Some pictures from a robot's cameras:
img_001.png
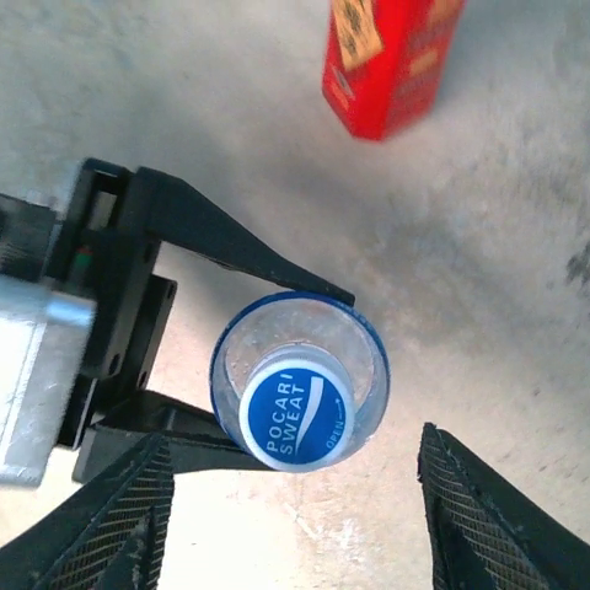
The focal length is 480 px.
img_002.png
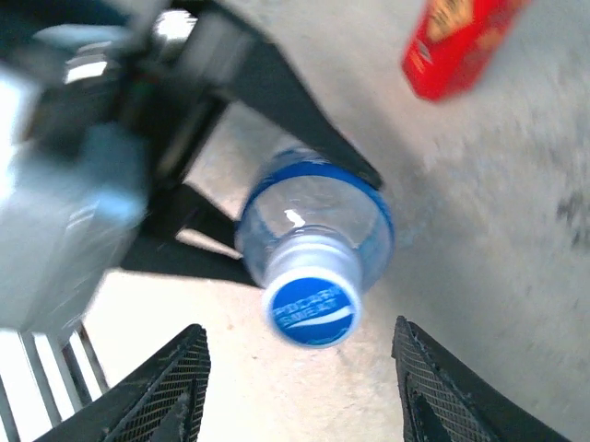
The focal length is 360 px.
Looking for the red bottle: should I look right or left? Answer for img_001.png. right
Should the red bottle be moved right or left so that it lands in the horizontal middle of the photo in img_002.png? left
